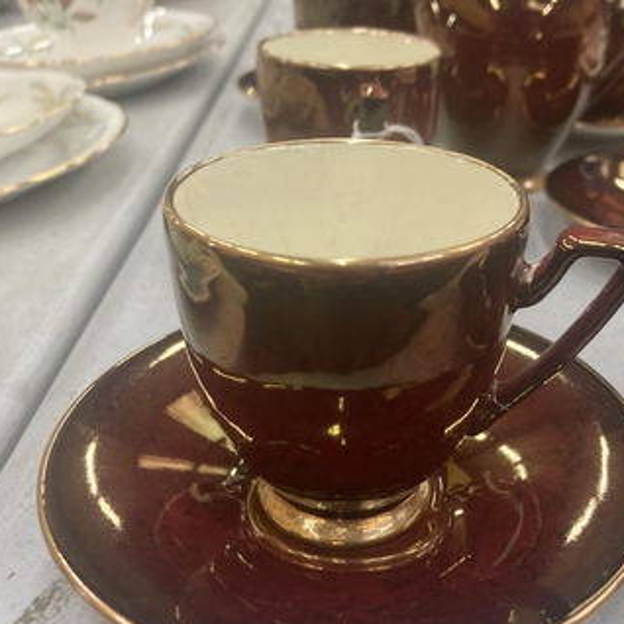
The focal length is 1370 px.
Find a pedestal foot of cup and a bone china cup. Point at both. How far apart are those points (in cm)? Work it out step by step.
Pedestal foot of cup: at (350, 528), depth: about 26.7 cm
Bone china cup: at (364, 320), depth: about 24.3 cm
Difference across the image: about 4.1 cm
Depth difference = 26.7 - 24.3 = 2.4 cm
Total distance = sqrt(difference across the image^2 + depth difference^2) = sqrt(4.1^2 + 2.4^2) = 4.8 cm
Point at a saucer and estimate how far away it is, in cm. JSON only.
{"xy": [344, 619], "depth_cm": 24.4}
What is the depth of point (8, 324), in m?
0.333
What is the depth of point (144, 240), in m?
0.395
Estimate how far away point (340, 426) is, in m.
0.252
